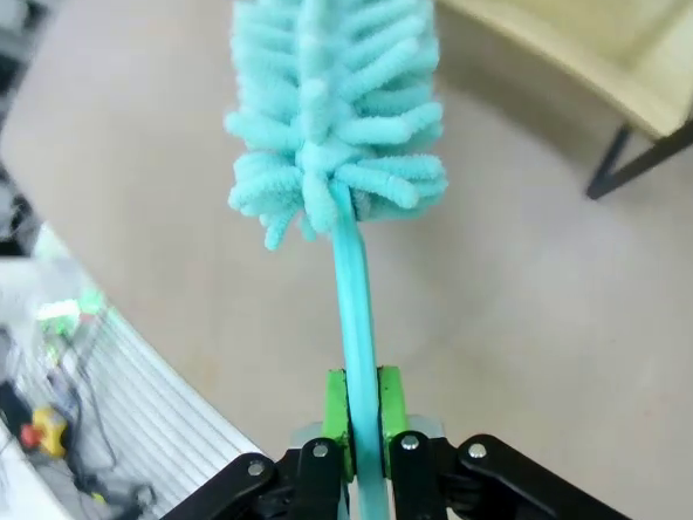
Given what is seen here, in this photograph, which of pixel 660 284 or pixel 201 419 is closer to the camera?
pixel 660 284

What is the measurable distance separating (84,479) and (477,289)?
29.94 inches

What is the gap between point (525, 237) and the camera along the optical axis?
0.31 metres

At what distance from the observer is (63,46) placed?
1.493 ft

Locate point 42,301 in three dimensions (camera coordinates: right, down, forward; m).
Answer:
(-0.455, 0.058, 0.526)

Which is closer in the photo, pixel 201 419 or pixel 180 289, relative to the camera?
pixel 180 289

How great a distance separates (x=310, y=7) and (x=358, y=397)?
0.392 ft

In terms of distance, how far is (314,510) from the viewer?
79mm

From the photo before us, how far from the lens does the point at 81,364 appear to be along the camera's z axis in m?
0.59

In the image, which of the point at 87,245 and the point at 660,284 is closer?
the point at 660,284

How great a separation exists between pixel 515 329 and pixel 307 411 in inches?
7.08

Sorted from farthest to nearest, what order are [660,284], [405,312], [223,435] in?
[223,435] → [405,312] → [660,284]

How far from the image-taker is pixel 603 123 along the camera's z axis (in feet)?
0.93

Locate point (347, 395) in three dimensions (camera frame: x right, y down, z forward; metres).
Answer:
(0.000, 0.041, 0.124)

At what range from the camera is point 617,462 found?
26.6 cm

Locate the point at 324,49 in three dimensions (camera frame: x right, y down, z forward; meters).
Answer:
(-0.006, -0.063, 0.117)

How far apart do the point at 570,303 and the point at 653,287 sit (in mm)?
70

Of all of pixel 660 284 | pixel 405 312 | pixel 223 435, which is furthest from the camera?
pixel 223 435

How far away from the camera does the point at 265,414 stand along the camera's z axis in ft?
1.15

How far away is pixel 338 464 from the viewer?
0.10 m

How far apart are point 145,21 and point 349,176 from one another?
1.474 feet

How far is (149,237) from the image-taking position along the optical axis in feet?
1.32

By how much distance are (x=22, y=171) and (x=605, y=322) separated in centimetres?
70.3
